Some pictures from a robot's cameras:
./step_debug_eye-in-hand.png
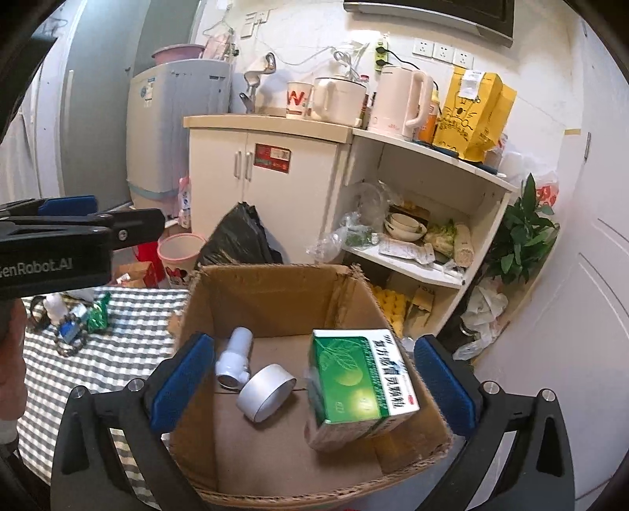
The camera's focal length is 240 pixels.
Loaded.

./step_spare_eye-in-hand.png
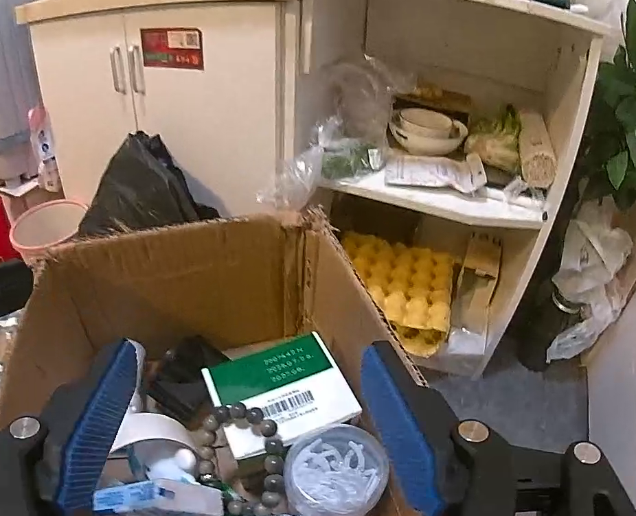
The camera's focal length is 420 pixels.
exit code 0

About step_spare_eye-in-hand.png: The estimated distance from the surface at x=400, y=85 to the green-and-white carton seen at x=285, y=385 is 631 millimeters.
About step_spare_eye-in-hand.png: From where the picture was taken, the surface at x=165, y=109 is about 759 millimeters away.
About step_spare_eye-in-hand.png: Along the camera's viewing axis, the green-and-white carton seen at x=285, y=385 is 286 millimeters out.
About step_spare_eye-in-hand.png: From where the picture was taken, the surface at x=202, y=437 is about 262 millimeters away.
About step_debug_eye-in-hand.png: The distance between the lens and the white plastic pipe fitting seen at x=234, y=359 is 303 millimeters.
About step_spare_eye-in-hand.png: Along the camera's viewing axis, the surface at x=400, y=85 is 735 millimeters out.
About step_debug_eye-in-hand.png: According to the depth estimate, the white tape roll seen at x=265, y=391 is 237 millimeters from the camera.
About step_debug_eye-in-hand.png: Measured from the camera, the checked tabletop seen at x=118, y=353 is 253 millimeters away.
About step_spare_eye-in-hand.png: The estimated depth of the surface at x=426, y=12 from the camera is 839 millimeters.
